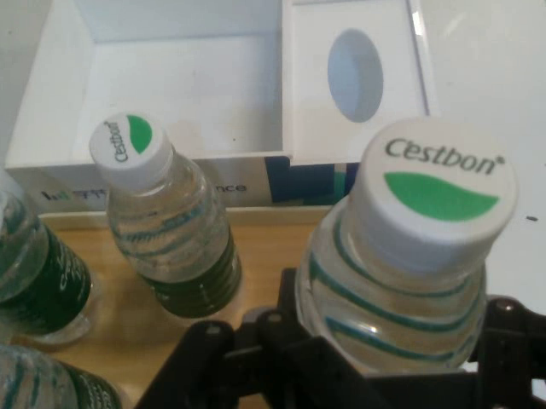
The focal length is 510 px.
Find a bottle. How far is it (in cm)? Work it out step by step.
Pixel: (167, 221)
Endpoints: (112, 230), (218, 200)
Span in the image = sqrt((218 - 112)^2 + (230 - 200)^2) = 110 px
True span: about 5.5 cm
Depth = focal length * true span / span in the image = 510 * 5.5 / 110 = 25.5 cm
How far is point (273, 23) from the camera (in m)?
0.492
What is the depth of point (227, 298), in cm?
33.5
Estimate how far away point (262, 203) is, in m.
0.398
